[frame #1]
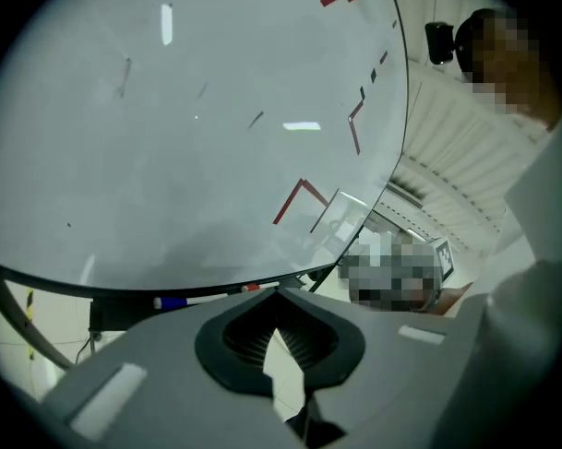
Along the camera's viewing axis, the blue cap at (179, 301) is 145 mm out.
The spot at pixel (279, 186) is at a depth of 181 mm.
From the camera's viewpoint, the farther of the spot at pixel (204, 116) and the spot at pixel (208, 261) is the spot at pixel (208, 261).
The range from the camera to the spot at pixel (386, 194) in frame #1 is 3520 mm.
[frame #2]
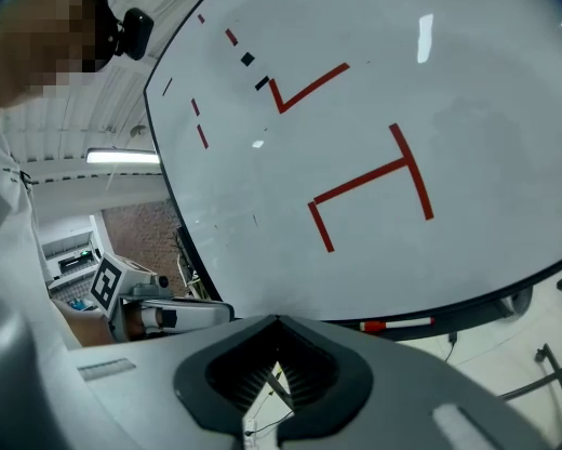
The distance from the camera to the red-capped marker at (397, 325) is 192 mm.
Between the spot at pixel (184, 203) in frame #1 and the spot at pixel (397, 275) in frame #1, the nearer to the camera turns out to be the spot at pixel (184, 203) in frame #1.
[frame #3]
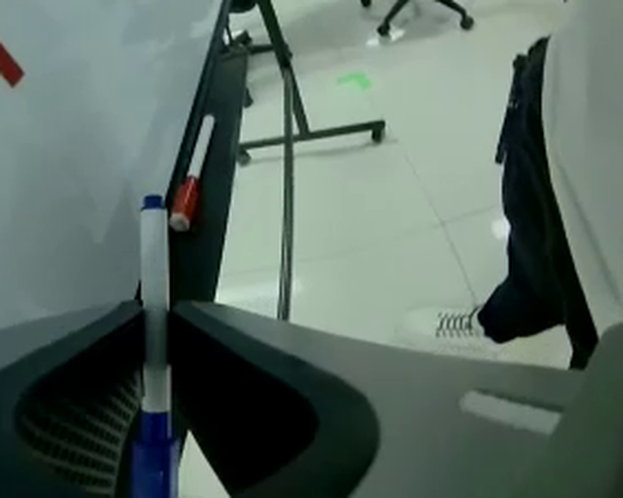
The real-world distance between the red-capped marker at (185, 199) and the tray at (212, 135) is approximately 74 mm.
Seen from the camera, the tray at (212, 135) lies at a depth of 259 mm.
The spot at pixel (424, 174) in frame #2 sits 155 mm from the camera.
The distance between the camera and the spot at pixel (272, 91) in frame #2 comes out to 216 mm.
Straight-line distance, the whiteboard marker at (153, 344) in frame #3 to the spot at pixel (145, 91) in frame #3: 176 mm.
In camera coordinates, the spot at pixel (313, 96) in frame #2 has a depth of 192 mm.
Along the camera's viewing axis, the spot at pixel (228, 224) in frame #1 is 159 mm out.
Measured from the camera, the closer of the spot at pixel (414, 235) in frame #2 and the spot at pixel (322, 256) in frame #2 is the spot at pixel (414, 235) in frame #2.
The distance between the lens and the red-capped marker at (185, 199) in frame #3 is 218 mm.
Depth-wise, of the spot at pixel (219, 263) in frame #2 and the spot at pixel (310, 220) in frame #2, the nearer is the spot at pixel (310, 220) in frame #2.
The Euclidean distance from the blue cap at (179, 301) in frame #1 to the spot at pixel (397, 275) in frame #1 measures 282 mm.
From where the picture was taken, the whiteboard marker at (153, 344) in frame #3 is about 106 mm away.
